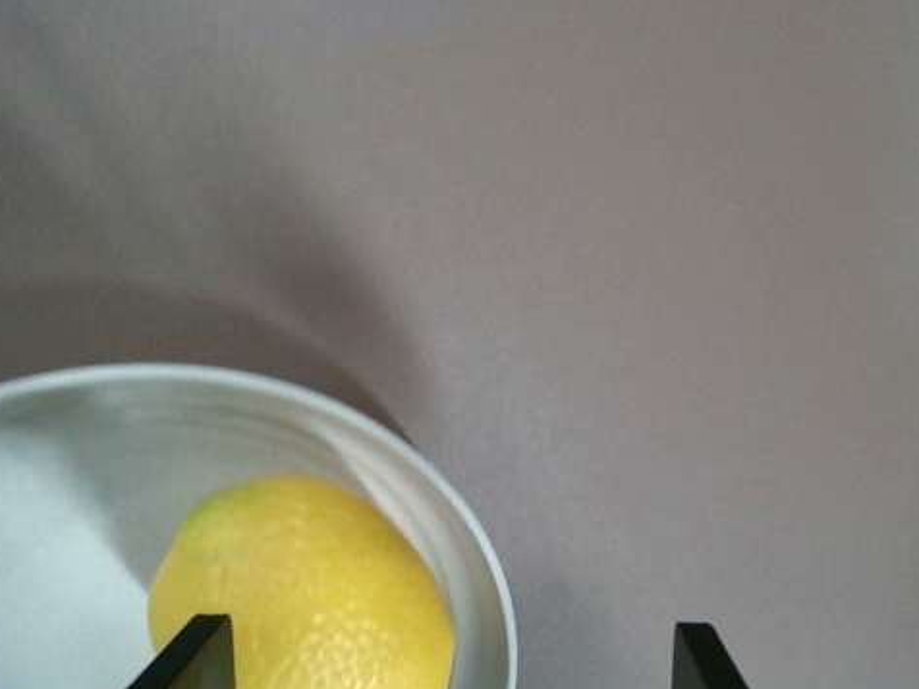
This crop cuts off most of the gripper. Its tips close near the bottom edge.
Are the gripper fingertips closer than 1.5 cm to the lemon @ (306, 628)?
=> No.
